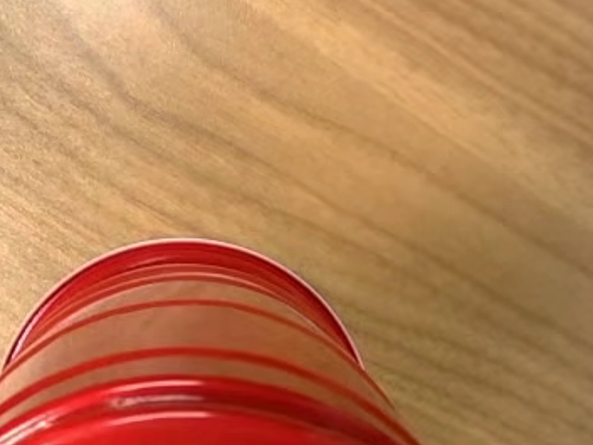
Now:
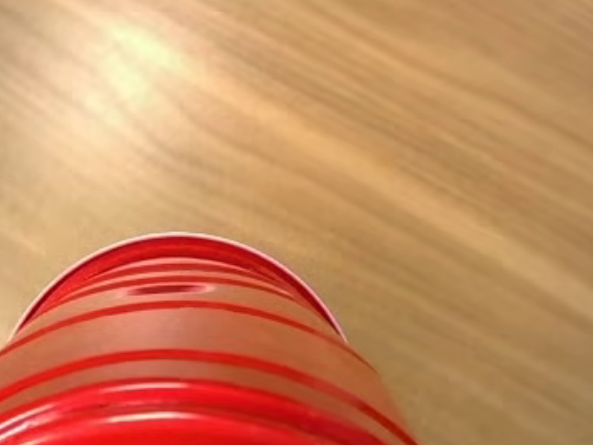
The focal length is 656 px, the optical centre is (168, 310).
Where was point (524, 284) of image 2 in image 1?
out of view
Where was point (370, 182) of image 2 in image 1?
[518, 172]
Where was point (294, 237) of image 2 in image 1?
[374, 277]
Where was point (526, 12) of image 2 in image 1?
out of view
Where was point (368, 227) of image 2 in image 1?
[508, 259]
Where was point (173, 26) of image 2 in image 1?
out of view
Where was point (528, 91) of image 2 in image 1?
out of view
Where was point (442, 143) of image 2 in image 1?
out of view
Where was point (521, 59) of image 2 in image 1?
out of view
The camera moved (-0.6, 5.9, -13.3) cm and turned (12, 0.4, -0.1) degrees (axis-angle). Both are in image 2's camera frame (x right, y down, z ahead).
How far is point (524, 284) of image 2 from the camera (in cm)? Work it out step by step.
In image 1: out of view, so can't triangulate
Depth ≈ 29.1 cm
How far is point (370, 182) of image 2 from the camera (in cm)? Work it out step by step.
In image 1: (518, 172)
Lens distortion: small
Corrected for the turn = (518, 172) rotated by (-12, -0.4, 0.1) degrees = (505, 312)
Parallax in x = 505 - 370 = 135 px
Pixels from centre = 505 - 168 = 337 px
Depth = (focal length × move right - pixels from centre × move ahead) / parallax = (656 × (-0.6) - 337 × (-13.3)) / 135 = (-393.6 - (-4482.1)) / 135 = 4088.5 / 135 = 30.3 cm
